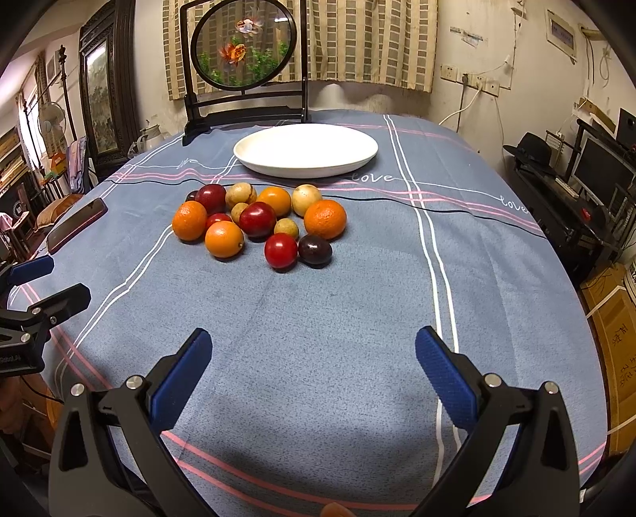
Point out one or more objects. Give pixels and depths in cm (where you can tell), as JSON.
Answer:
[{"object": "white oval plate", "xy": [306, 150], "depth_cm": 43.3}, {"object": "red phone", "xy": [78, 230]}, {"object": "dark stand", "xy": [245, 44]}]

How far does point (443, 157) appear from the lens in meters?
0.414

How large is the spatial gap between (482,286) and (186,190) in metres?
0.423

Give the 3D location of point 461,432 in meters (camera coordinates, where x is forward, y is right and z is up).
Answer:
(0.110, 0.098, -0.116)

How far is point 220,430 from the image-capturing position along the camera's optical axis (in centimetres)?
12.0

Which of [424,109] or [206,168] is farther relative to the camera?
[424,109]

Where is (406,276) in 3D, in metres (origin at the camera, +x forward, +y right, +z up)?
(0.212, 0.083, -0.015)

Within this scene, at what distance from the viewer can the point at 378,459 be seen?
107 mm

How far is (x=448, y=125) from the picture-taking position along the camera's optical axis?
3.155 feet

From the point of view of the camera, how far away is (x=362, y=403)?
0.448 feet

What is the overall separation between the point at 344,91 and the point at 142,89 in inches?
53.98

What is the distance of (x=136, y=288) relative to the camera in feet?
0.671

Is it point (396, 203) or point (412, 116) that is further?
point (412, 116)

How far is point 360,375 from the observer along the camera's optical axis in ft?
0.496

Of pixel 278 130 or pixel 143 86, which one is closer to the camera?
pixel 278 130

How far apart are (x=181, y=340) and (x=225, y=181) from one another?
0.269 meters

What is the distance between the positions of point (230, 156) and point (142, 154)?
1.072ft

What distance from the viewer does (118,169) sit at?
124.4 centimetres
